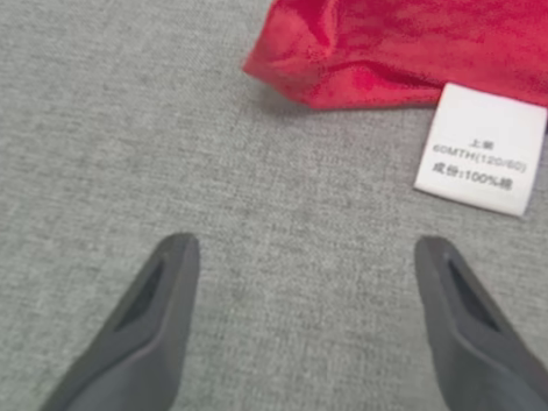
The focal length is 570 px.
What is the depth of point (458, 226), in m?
0.130
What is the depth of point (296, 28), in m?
0.132
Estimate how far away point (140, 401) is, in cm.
7.8
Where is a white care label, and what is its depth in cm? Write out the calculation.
Position in the image: (482, 150)
Edge pixels: (427, 134), (538, 165)
Size in the image = sqrt((538 - 427)^2 + (165 - 134)^2) = 115 px
Physical size ≈ 2.7 cm
Distance = focal length * physical size / size in the image = 570 * 2.7 / 115 = 13.4 cm
